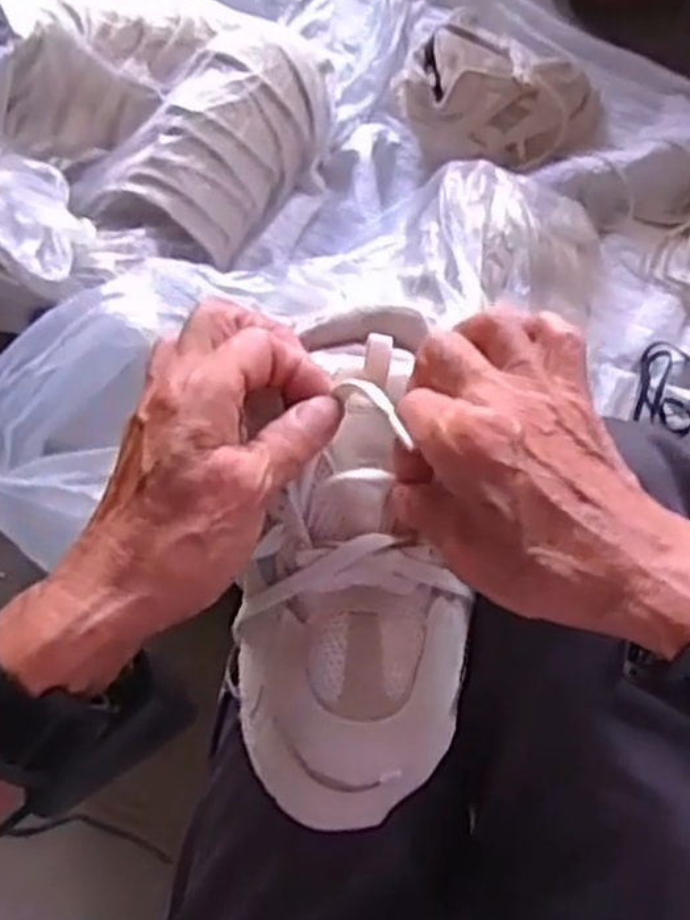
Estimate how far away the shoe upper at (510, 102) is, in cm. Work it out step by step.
Endpoints: (395, 95), (599, 96)
Actual size ≈ 23.2 cm
Size in pixels = sqrt((599 - 395)^2 + (96 - 95)^2) = 204 px
Focal length ≈ 930 px
Distance = focal length * actual size / size in pixels = 930 * 23.2 / 204 = 105.8 cm
